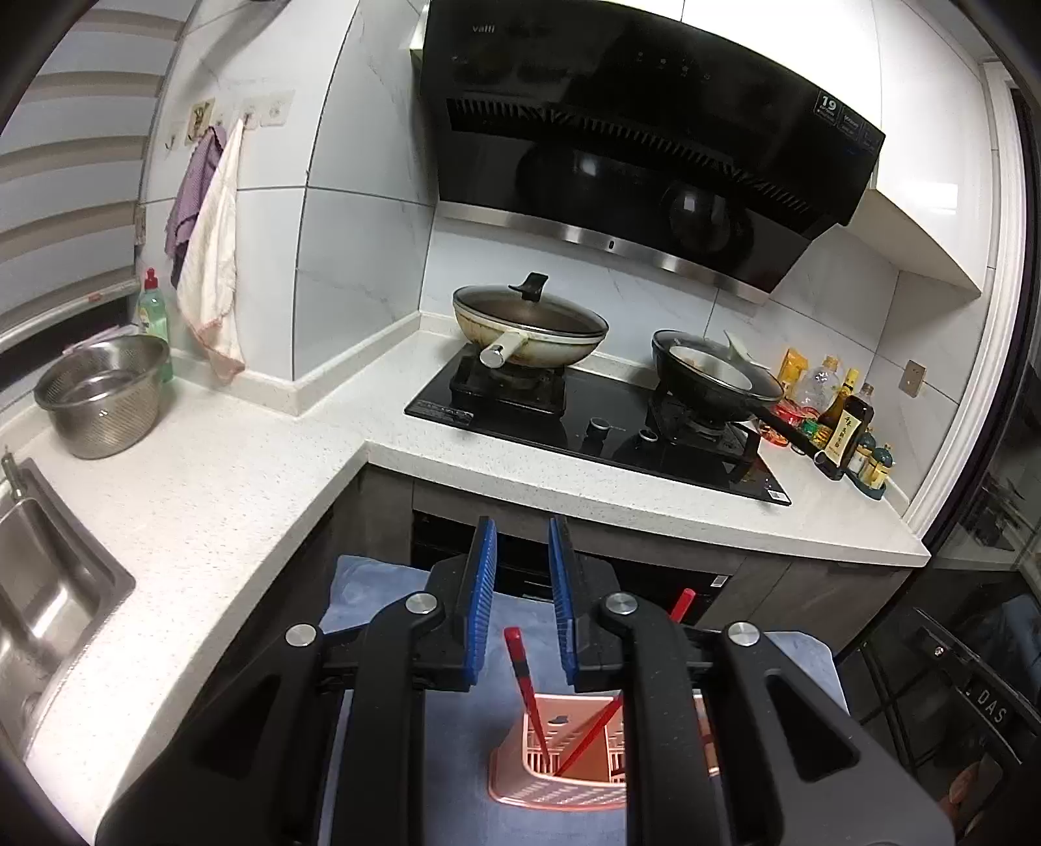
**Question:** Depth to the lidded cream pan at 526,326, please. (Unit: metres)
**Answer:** Its depth is about 0.67 metres.

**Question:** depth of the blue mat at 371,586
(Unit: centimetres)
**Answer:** About 41 centimetres from the camera.

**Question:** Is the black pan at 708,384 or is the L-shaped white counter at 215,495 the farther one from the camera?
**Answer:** The black pan is deeper.

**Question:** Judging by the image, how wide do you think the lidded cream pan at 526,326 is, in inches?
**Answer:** Close to 7 inches.

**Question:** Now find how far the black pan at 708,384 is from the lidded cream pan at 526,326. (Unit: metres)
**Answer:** approx 0.36 metres

